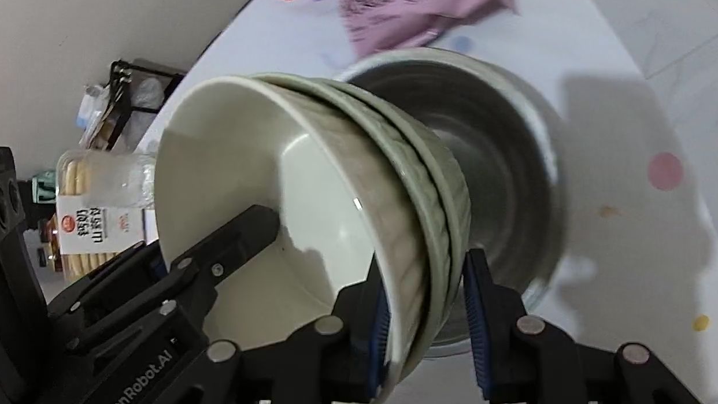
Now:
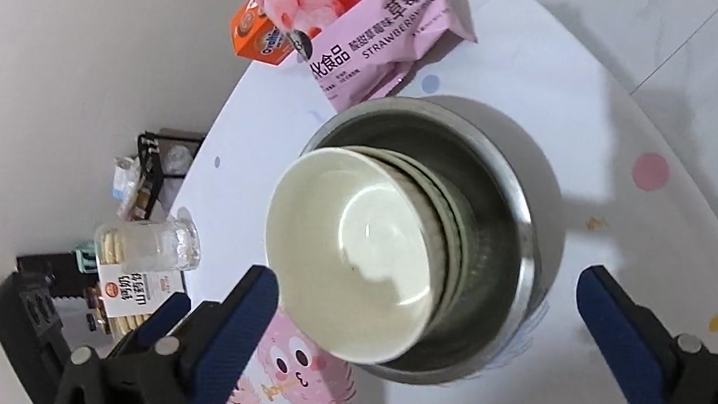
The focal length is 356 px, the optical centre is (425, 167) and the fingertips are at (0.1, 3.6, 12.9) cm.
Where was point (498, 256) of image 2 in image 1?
[505, 226]
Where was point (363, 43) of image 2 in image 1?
out of view
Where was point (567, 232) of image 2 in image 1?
[577, 215]
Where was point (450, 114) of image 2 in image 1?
[496, 75]
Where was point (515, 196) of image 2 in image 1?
[550, 167]
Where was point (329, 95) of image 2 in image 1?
[354, 37]
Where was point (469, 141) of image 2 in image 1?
[513, 106]
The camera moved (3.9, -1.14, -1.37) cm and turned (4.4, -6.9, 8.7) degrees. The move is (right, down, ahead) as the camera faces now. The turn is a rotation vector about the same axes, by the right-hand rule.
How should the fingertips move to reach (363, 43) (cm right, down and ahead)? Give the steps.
Match in image 1: out of view, so can't triangulate
Depth ≈ 21.5 cm
Right of the camera ≈ -3.9 cm
Down from the camera ≈ -7.9 cm
Offset = (right, down, depth) - fingertips = (-3.9, -7.9, 21.5) - (0.1, 3.6, 12.9) = (-4.0, -11.5, 8.6) cm
Between the fingers? no
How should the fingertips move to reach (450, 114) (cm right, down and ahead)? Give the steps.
Match in image 1: (496, 75)
Lens distortion: small
Corrected for the turn = (496, 75) rotated by (-4.4, 6.9, -8.7) degrees = (527, 88)
Shift in x = 527 - 450 = 77 px
Pixels from centre = 527 - 425 = 102 px
Depth = (focal length * move right - pixels from centre * move ahead) / shift = (356 * 3.9 - 102 * (-1.37)) / 77 = (1388.4 - (-139.74)) / 77 = 1528.14 / 77 = 19.8 cm
Right of the camera = (x - centre x) * depth / focal length = (450 - 425) * 19.8 / 356 = 1.4 cm
Down from the camera = (y - centre y) * depth / focal length = (114 - 167) * 19.8 / 356 = -2.9 cm
Offset = (right, down, depth) - fingertips = (1.4, -2.9, 19.8) - (0.1, 3.6, 12.9) = (1.3, -6.5, 6.9) cm
Between the fingers? no
